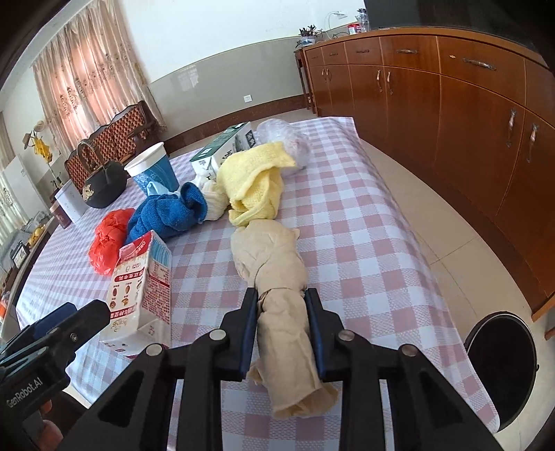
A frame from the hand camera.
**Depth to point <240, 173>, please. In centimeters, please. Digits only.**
17.4

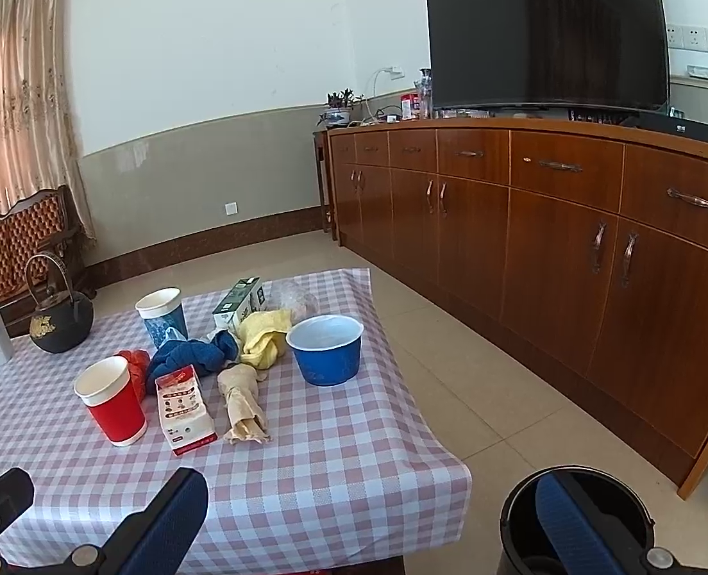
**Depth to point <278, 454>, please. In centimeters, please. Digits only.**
33.3

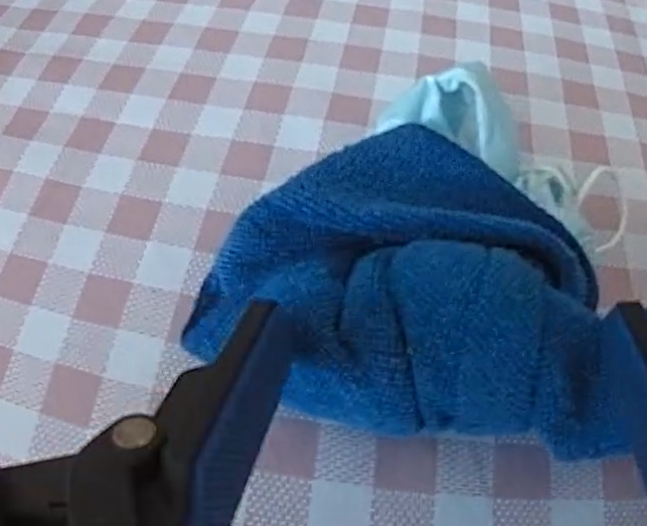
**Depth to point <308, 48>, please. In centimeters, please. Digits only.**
22.3

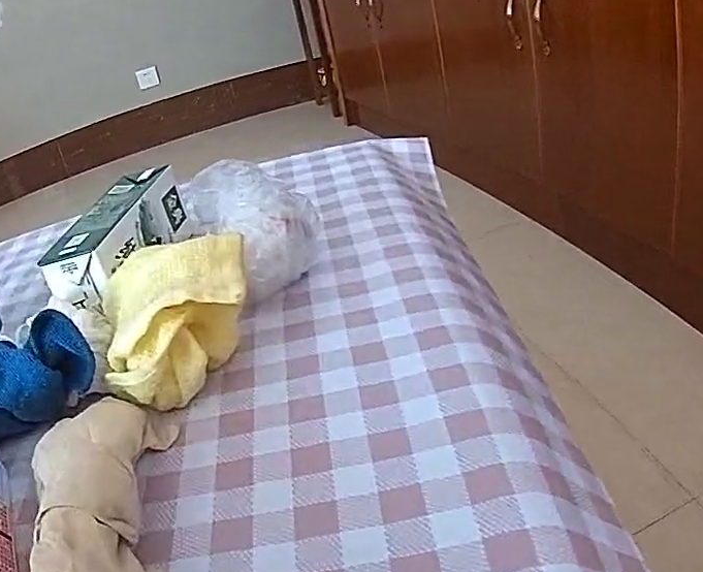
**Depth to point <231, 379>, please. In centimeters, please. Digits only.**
27.5

